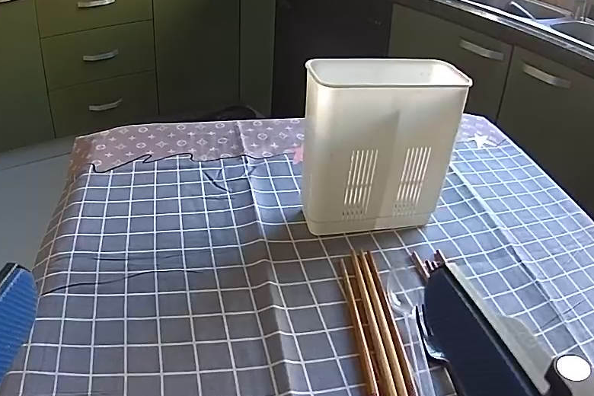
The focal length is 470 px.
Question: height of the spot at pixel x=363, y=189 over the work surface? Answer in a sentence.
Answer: Measured up from the work surface, the spot at pixel x=363, y=189 is at 5.5 centimeters.

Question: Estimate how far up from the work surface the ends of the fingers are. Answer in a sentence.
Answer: The tool tip's height over the work surface is 20.2 centimeters.

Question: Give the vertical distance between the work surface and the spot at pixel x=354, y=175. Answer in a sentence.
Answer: The spot at pixel x=354, y=175 is 7.2 centimeters above the work surface.

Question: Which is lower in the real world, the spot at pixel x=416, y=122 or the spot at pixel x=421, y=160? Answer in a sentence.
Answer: Of the spot at pixel x=416, y=122 and the spot at pixel x=421, y=160, the spot at pixel x=421, y=160 is lower.

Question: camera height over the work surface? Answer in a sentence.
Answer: The camera is 29.5 centimeters above the work surface.

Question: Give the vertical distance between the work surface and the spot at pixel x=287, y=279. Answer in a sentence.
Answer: Relative to the work surface, the height of the spot at pixel x=287, y=279 is 0.0 centimeters.

